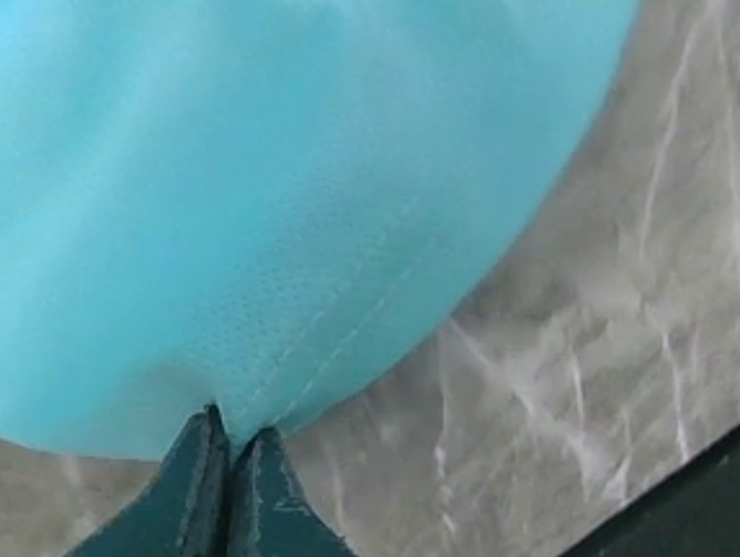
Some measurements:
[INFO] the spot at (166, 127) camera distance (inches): 7
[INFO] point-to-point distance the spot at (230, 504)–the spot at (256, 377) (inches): 3
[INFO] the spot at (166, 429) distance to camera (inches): 8
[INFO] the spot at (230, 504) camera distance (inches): 4
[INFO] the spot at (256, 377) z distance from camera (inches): 8
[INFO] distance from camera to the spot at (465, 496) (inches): 9
